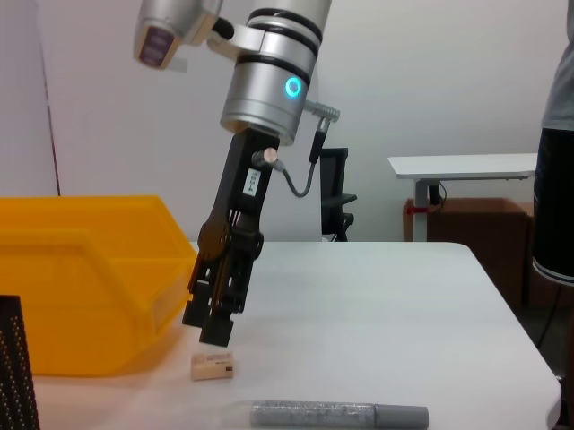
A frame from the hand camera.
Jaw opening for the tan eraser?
About 0.019 m.
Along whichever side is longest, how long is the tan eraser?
About 0.031 m.
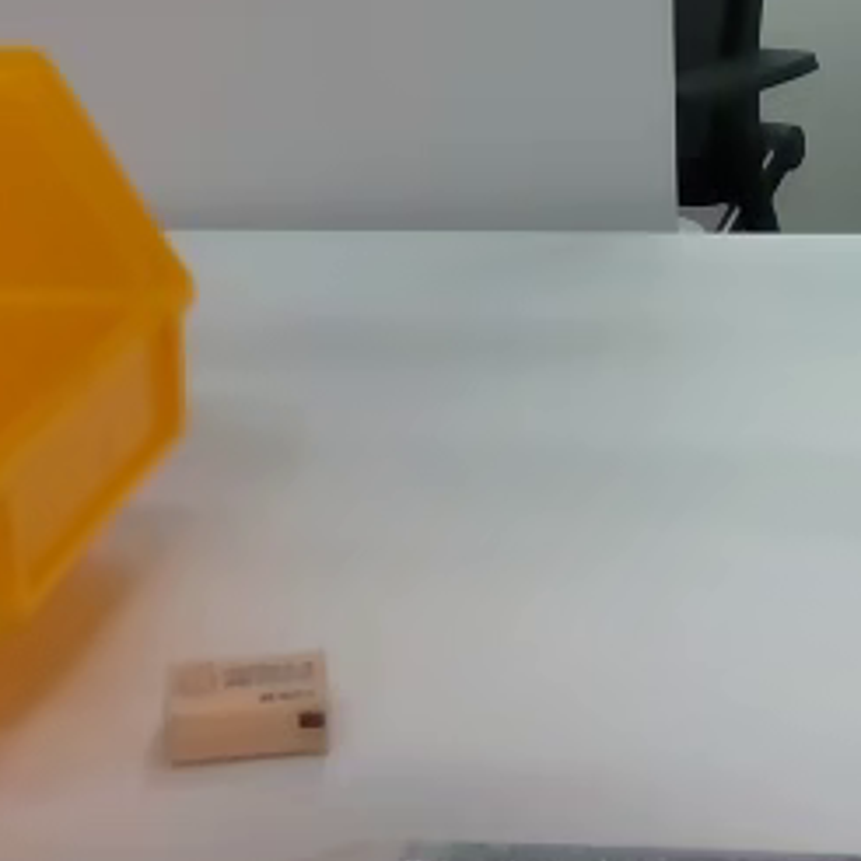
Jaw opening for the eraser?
About 0.020 m.
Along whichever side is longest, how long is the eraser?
About 0.031 m.
